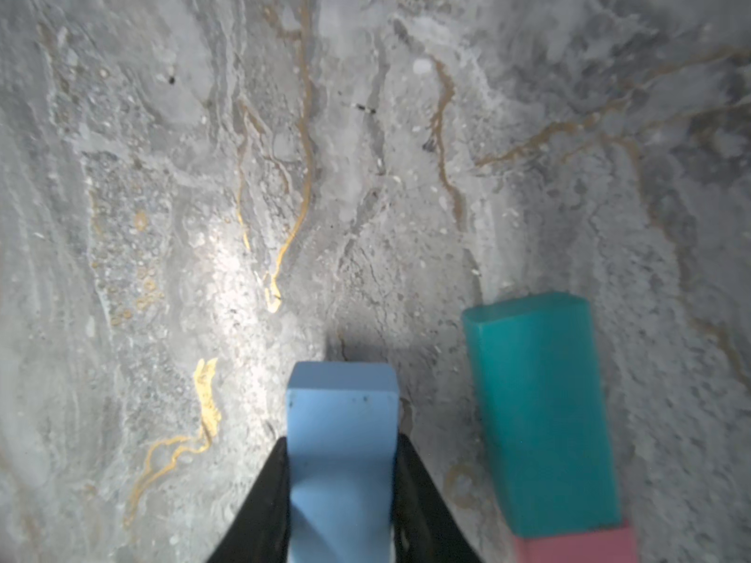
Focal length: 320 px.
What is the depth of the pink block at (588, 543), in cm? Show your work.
Physical size ≈ 3.2 cm
Edge pixels: (515, 543), (635, 543)
Size in the image = 635 − 515 = 120 px
Depth = focal length × physical size / size in the image = 320 × 3.2 / 120 = 8.5 cm
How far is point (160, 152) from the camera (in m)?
0.100
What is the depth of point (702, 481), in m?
0.098
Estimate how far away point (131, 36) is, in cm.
9.6
